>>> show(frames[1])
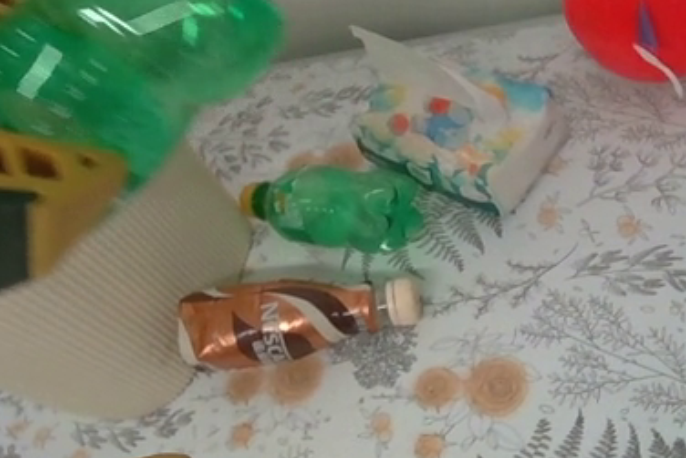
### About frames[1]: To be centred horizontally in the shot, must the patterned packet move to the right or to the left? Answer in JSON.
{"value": "left"}

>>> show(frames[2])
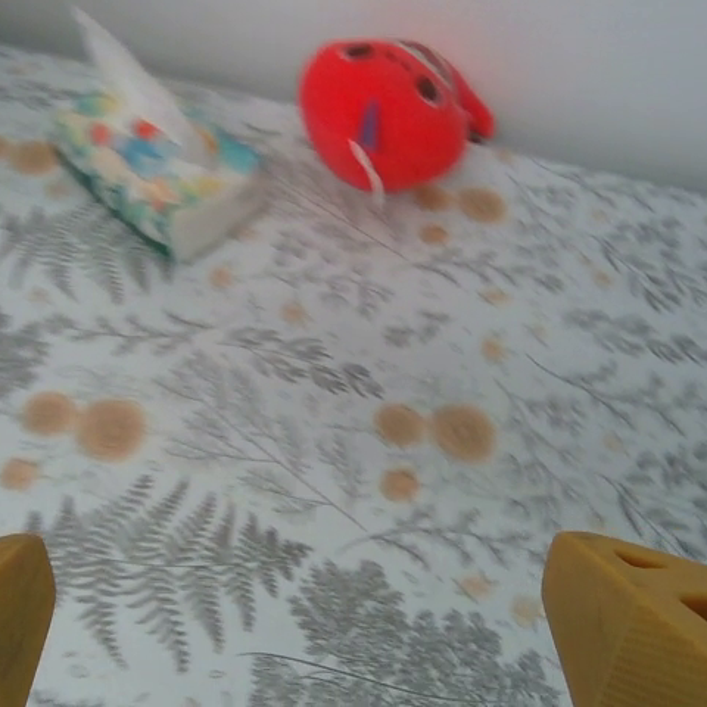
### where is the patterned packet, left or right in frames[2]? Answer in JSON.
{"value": "left"}

